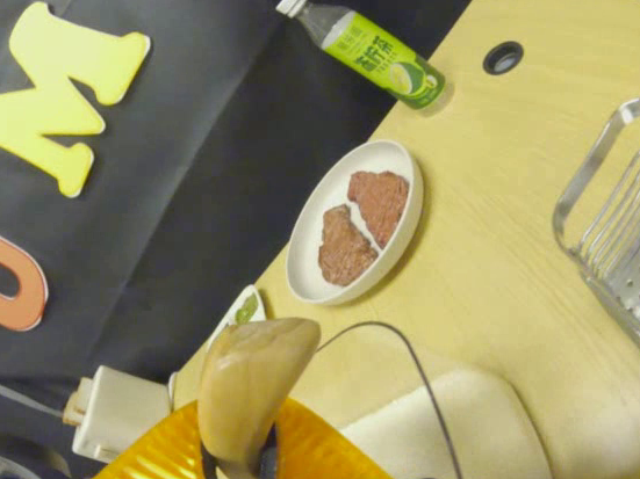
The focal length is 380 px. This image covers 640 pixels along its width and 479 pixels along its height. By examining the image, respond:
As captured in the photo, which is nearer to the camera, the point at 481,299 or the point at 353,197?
the point at 481,299

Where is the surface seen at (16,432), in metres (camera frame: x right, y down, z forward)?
(-0.783, 0.616, 0.635)

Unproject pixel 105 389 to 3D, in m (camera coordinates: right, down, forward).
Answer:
(-0.350, 0.295, 0.513)

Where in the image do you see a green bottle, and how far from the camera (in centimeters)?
(372,51), 33.7 centimeters

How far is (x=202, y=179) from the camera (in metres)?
0.606

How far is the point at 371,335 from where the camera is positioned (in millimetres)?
344

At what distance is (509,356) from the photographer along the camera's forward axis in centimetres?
21.6

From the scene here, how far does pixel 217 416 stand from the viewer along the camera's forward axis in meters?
0.089

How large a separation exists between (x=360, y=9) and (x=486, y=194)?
437 mm

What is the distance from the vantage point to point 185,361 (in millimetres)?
774

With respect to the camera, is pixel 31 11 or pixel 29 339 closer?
pixel 31 11

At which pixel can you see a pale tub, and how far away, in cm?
(473,456), 17.3 cm

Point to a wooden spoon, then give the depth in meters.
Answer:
(250,378), 0.090 meters

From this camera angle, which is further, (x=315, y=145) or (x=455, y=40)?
(x=315, y=145)

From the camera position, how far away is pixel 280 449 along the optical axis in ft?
0.312

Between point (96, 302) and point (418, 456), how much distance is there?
2.326ft

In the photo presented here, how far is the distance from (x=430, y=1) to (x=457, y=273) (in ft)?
1.851

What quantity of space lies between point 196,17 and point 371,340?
22.22 inches

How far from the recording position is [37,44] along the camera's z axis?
430mm

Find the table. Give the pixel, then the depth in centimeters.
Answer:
[510, 288], 24.5 centimeters

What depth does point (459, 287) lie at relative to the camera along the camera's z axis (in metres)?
0.287
